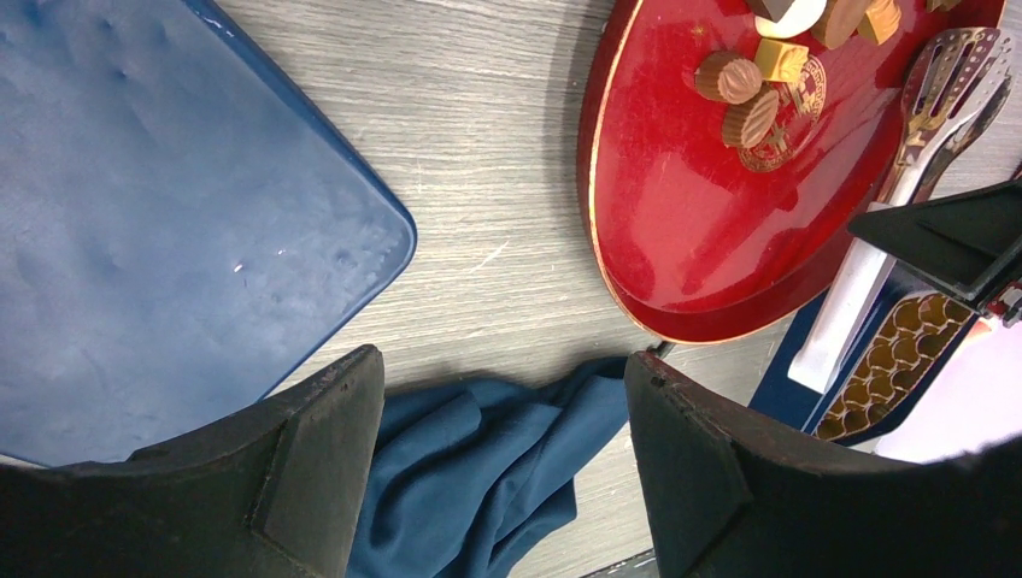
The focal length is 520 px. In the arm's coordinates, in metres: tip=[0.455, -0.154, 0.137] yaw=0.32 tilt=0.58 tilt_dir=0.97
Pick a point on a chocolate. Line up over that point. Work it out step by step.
Chocolate: pixel (729, 78)
Going straight down, the gripper lands at: (395, 224)
Offset right in the picture ≈ 0.174 m
Offset up in the picture ≈ 0.051 m
Picture right, in the arm's axes = (cos(yaw), sin(yaw)) = (cos(0.32), sin(0.32)) = (0.949, 0.315)
Picture up, in the arm's axes = (-sin(yaw), cos(yaw)) = (-0.315, 0.949)
Move = offset right * picture right + offset up * picture up = 0.174 * (0.949, 0.315) + 0.051 * (-0.315, 0.949) = (0.149, 0.103) m
Goal = tip + move = (0.455, -0.154) + (0.149, 0.103) = (0.604, -0.051) m
Distance to move = sqrt(0.149^2 + 0.103^2) = 0.181 m
Lined up before moving (within 0.02 m)? 0.181 >= 0.02, so no
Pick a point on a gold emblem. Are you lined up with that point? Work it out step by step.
Gold emblem: pixel (803, 95)
Going straight down, the gripper lands at: (395, 224)
Offset right in the picture ≈ 0.253 m
Offset up in the picture ≈ 0.034 m
Picture right, in the arm's axes = (cos(yaw), sin(yaw)) = (cos(0.32), sin(0.32)) = (0.949, 0.315)
Picture up, in the arm's axes = (-sin(yaw), cos(yaw)) = (-0.315, 0.949)
Move = offset right * picture right + offset up * picture up = 0.253 * (0.949, 0.315) + 0.034 * (-0.315, 0.949) = (0.229, 0.112) m
Goal = tip + move = (0.455, -0.154) + (0.229, 0.112) = (0.684, -0.042) m
Distance to move = sqrt(0.229^2 + 0.112^2) = 0.255 m
Lined up (within 0.02 m)? 0.255 >= 0.02, so no
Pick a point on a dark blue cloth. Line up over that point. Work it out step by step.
Dark blue cloth: pixel (487, 442)
Going straight down, the gripper lands at: (395, 224)
Offset right in the picture ≈ 0.034 m
Offset up in the picture ≈ -0.137 m
Picture right, in the arm's axes = (cos(yaw), sin(yaw)) = (cos(0.32), sin(0.32)) = (0.949, 0.315)
Picture up, in the arm's axes = (-sin(yaw), cos(yaw)) = (-0.315, 0.949)
Move = offset right * picture right + offset up * picture up = 0.034 * (0.949, 0.315) + (-0.137) * (-0.315, 0.949) = (0.075, -0.119) m
Goal = tip + move = (0.455, -0.154) + (0.075, -0.119) = (0.530, -0.273) m
Distance to move = sqrt(0.075^2 + (-0.119)^2) = 0.141 m
Lined up before moving (within 0.02 m)? 0.141 >= 0.02, so no
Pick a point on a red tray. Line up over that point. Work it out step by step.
Red tray: pixel (715, 219)
Going straight down, the gripper lands at: (395, 224)
Offset right in the picture ≈ 0.207 m
Offset up in the picture ≈ -0.039 m
Picture right, in the arm's axes = (cos(yaw), sin(yaw)) = (cos(0.32), sin(0.32)) = (0.949, 0.315)
Picture up, in the arm's axes = (-sin(yaw), cos(yaw)) = (-0.315, 0.949)
Move = offset right * picture right + offset up * picture up = 0.207 * (0.949, 0.315) + (-0.039) * (-0.315, 0.949) = (0.209, 0.028) m
Goal = tip + move = (0.455, -0.154) + (0.209, 0.028) = (0.664, -0.126) m
Distance to move = sqrt(0.209^2 + 0.028^2) = 0.211 m
Lined up before moving (within 0.02 m)? 0.211 >= 0.02, so no
